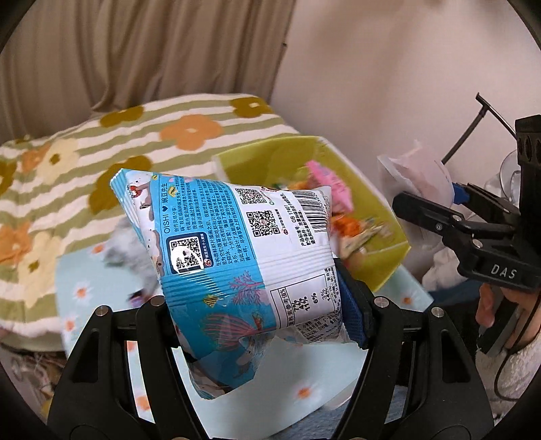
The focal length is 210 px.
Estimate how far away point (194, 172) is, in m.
0.794
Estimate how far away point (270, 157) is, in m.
0.465
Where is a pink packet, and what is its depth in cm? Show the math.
Position in the image: (322, 176)
Opposite edges: (307, 162), (351, 212)
Apparent span = √((351 − 307)² + (212 − 162)²) = 67 px
Physical span ≈ 13.3 cm
Distance from the camera = focal length × physical span ÷ apparent span = 210 × 13.3 ÷ 67 = 41.7 cm
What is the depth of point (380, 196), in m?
0.393
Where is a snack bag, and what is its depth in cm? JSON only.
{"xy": [243, 262], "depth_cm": 8.0}
